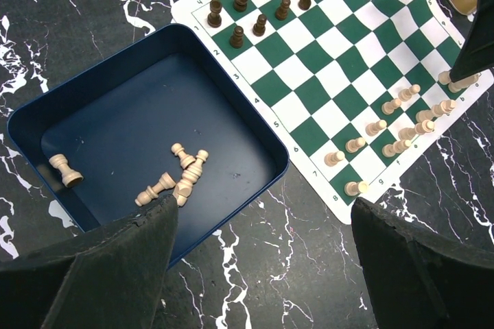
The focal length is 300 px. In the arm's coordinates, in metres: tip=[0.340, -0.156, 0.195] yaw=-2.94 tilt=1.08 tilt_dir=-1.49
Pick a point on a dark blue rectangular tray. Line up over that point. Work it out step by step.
Dark blue rectangular tray: at (157, 97)
Spot straight below the gripper: (233, 212)
Gap right in the image ≈ -0.079 m
Gap up in the image ≈ 0.125 m
Image right, in the arm's axes = (cos(yaw), sin(yaw)) = (cos(-2.94), sin(-2.94)) = (-0.980, -0.200)
Image up, in the arm's axes = (-sin(yaw), cos(yaw)) = (0.200, -0.980)
Move = gap right × image right + gap up × image up = -0.079 × (-0.980, -0.200) + 0.125 × (0.200, -0.980) = (0.102, -0.107) m
Goal = tip + move = (0.340, -0.156) + (0.102, -0.107) = (0.442, -0.263) m
Length of the move = √(0.102² + (-0.107)²) = 0.148 m
Lined up before moving (within 0.02 m)? 0.148 ≥ 0.02, so no
